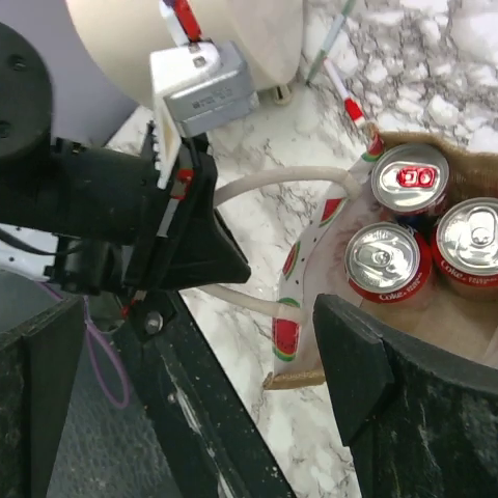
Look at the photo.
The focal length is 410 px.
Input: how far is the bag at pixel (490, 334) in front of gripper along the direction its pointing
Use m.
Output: The bag at pixel (490, 334) is 0.082 metres ahead.
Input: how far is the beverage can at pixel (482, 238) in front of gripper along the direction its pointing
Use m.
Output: The beverage can at pixel (482, 238) is 0.095 metres ahead.
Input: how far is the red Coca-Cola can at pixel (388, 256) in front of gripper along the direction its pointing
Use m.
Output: The red Coca-Cola can at pixel (388, 256) is 0.105 metres ahead.
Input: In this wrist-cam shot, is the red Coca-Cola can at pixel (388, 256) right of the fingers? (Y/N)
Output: Y
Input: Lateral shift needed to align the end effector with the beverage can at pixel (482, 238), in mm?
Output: Close to 185 millimetres to the right.
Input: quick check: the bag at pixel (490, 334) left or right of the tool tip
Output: Right.
